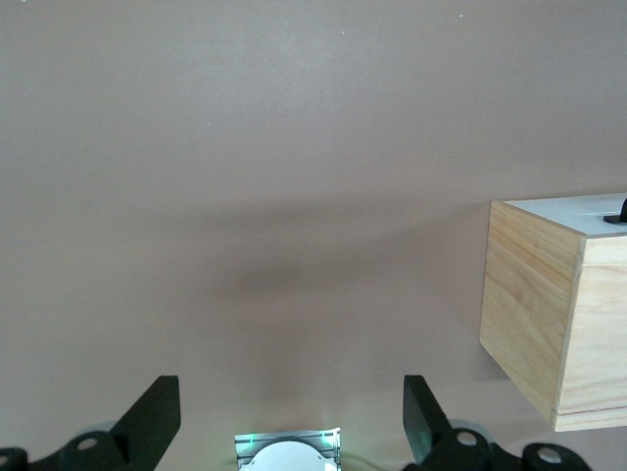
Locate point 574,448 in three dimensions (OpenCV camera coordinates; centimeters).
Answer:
(52.1, 42.1, 76.1)

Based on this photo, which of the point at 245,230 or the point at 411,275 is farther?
the point at 411,275

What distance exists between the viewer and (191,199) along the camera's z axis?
0.562m

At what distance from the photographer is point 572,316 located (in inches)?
16.59

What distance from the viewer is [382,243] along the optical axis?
604mm

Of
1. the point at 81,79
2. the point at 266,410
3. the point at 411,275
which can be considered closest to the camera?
the point at 81,79

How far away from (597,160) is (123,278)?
2.496 feet

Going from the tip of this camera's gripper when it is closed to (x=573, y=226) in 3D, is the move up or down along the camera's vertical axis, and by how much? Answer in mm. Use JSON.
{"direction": "up", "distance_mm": 78}

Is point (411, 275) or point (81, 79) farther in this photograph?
point (411, 275)

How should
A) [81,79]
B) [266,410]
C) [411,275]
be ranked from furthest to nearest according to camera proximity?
[266,410] > [411,275] > [81,79]

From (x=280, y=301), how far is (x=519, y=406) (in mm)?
512

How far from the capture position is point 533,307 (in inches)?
19.53

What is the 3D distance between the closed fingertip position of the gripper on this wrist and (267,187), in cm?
42.8

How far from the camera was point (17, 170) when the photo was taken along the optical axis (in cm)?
53.3

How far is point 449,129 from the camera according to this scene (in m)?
0.555

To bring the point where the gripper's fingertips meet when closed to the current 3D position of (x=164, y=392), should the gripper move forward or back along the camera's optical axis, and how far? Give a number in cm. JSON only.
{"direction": "back", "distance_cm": 2.6}

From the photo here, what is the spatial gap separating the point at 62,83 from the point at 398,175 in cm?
48.1

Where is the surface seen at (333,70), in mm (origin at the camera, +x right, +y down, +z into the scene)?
(23, -233, 519)

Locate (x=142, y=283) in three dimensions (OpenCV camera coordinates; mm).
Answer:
(-276, 68, 599)

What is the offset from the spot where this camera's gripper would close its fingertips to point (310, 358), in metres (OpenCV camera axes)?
(-0.001, 0.145, 0.498)

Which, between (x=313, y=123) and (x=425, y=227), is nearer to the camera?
(x=313, y=123)

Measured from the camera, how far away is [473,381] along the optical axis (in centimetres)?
70.0

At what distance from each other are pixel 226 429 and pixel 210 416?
0.042 metres

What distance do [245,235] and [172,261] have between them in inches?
4.78

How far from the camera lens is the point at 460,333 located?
66.6cm

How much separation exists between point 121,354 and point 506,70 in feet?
2.449

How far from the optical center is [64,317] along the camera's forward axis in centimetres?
60.8
